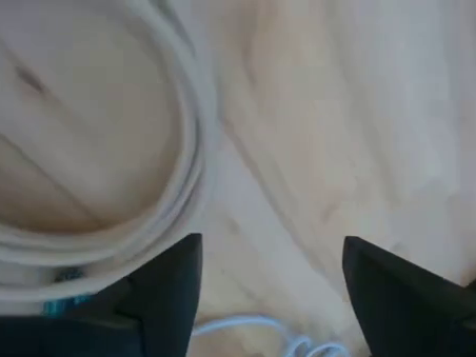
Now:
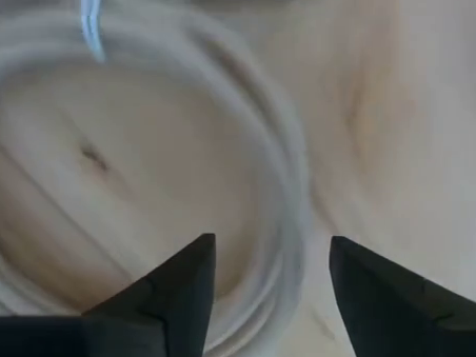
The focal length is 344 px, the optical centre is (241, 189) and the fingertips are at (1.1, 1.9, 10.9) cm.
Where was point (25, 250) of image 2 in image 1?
out of view
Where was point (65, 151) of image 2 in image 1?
[2, 76]
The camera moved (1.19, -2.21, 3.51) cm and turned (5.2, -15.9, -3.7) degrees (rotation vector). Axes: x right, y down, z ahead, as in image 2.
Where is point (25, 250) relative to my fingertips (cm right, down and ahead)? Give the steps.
Same point in image 1: out of view, so can't triangulate
Depth by eye ≈ 13.5 cm
Right of the camera = (x − centre x) × depth / focal length = (25 − 241) × 13.5 / 344 = -8.5 cm
Down from the camera = (y − centre y) × depth / focal length = (250 − 189) × 13.5 / 344 = 2.4 cm
From the fingertips = (right, down, depth) − fingertips = (-8.5, 2.4, 13.5) − (1.1, 1.9, 10.9) = (-9.6, 0.5, 2.6) cm
Between the fingers? no
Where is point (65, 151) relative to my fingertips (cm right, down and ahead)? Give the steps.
Same point in image 1: (2, 76)
Lens distortion: small
Corrected for the turn = (2, 76) rotated by (-5.2, 15.9, 3.7) degrees = (132, 112)
Parallax in x = 132 − 65 = 67 px
Pixels from centre = 132 − 241 = -109 px
Depth = (focal length × move right − pixels from centre × move ahead) / parallax = (344 × 1.19 − (-109) × 3.51) / 67 = (409.36 − (-382.59)) / 67 = 791.95 / 67 = 11.8 cm
Right of the camera = (x − centre x) × depth / focal length = (65 − 241) × 11.8 / 344 = -6.0 cm
Down from the camera = (y − centre y) × depth / focal length = (151 − 189) × 11.8 / 344 = -1.3 cm
From the fingertips = (right, down, depth) − fingertips = (-6.0, -1.3, 11.8) − (1.1, 1.9, 10.9) = (-7.1, -3.2, 0.9) cm
Between the fingers? no
